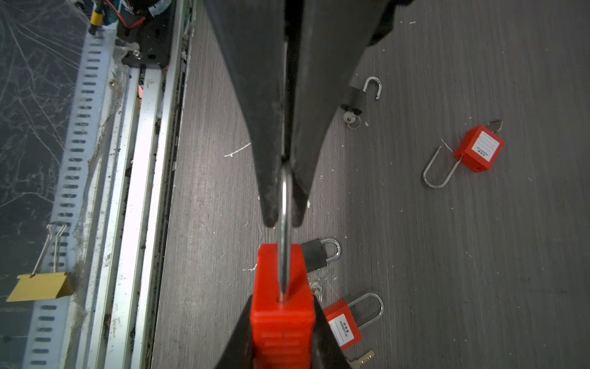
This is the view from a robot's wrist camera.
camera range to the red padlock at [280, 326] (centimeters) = 6.7
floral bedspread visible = No.
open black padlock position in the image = [354, 95]
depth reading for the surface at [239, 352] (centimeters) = 6.3
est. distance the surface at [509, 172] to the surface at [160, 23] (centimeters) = 53.0
